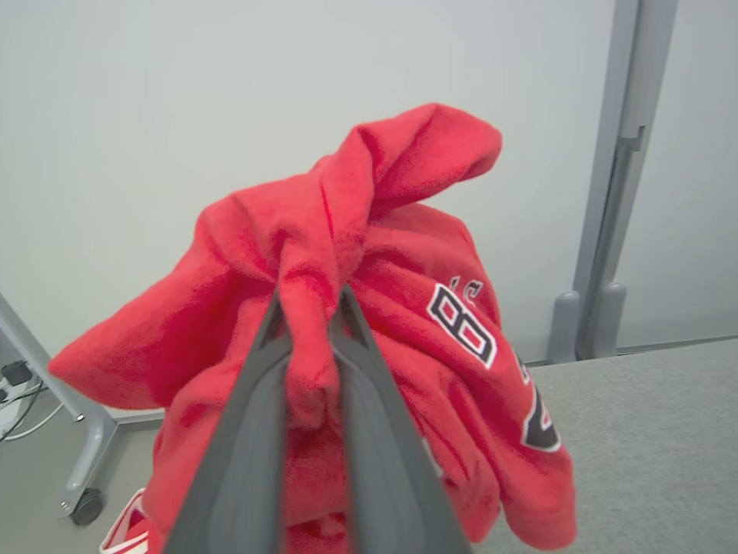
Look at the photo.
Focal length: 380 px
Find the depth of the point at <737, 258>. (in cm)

Around 65.8cm

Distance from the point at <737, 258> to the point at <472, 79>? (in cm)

Around 55.3cm

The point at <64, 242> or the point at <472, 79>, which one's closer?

The point at <472, 79>

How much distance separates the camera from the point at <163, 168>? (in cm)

Around 49.2cm

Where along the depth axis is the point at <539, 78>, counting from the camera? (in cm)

Around 47.4cm

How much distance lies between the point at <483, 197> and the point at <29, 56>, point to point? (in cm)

Around 62.4cm

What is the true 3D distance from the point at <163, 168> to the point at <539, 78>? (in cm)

Around 50.4cm

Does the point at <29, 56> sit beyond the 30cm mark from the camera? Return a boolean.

True

